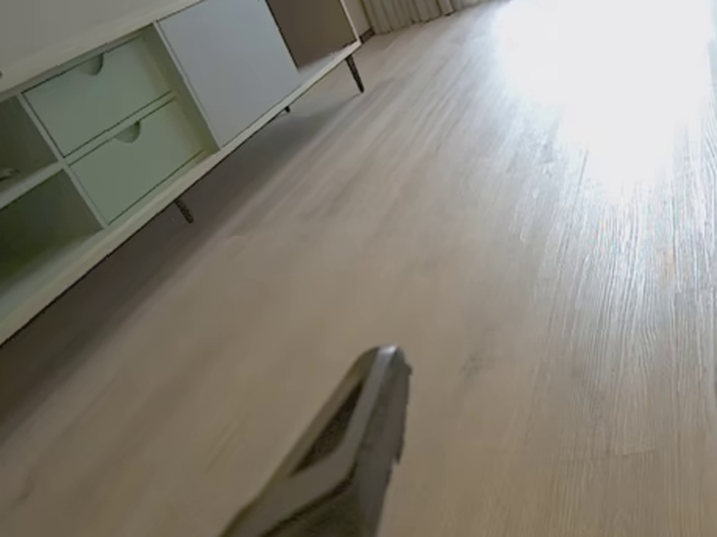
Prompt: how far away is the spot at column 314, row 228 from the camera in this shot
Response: It's about 174.3cm away.

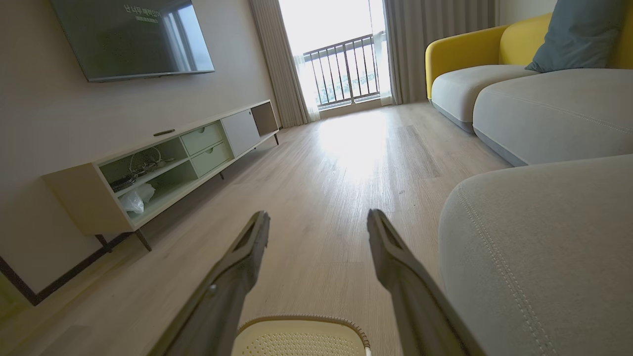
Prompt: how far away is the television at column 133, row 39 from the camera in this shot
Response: It's about 147.7cm away.

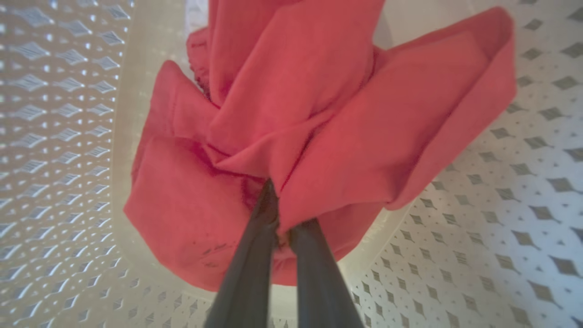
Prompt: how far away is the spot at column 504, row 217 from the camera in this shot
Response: It's about 9.8cm away.

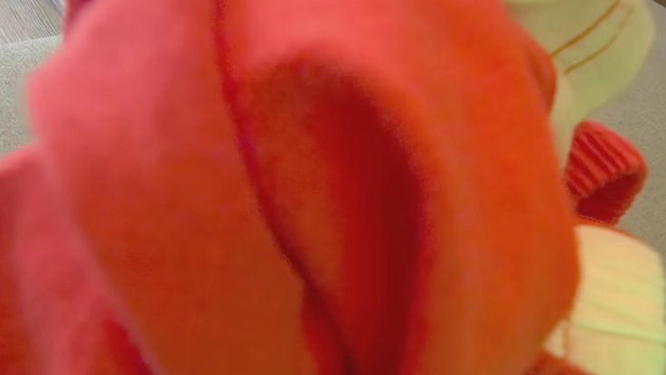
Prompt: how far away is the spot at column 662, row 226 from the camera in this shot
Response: It's about 26.1cm away.

